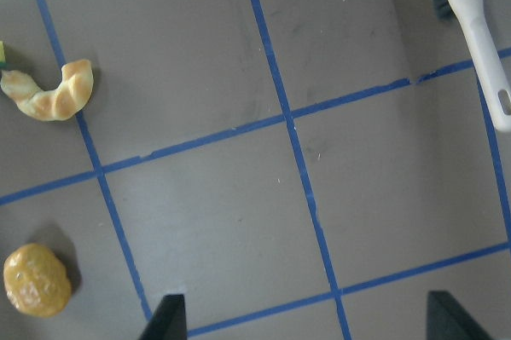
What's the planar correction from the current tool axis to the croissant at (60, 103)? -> 260 mm left, 91 mm up
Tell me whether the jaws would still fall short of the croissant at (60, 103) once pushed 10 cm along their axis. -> yes
